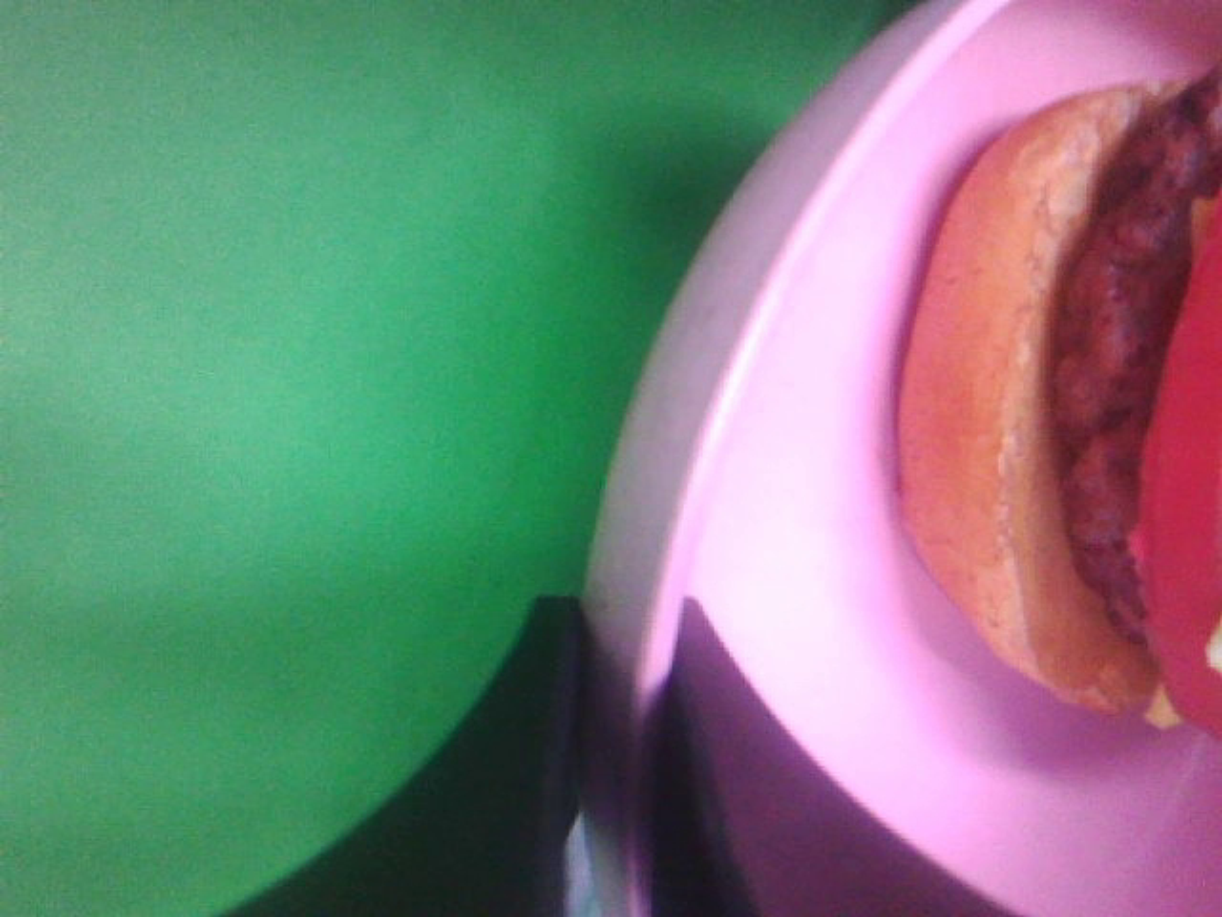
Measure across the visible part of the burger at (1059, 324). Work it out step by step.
Real span ≈ 8.1 cm
Edge pixels: (1059, 102), (1059, 696)
Span in the image = 696 - 102 = 594 px
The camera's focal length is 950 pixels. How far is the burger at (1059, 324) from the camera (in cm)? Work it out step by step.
Depth = focal length × real span / span in the image = 950 × 8.1 / 594 = 13.0 cm
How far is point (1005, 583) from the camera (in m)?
0.128
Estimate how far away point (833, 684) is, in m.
0.144
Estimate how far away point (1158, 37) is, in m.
0.133
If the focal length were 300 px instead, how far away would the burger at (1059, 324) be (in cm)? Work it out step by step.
Depth = focal length × real span / span in the image = 300 × 8.1 / 594 = 4.1 cm
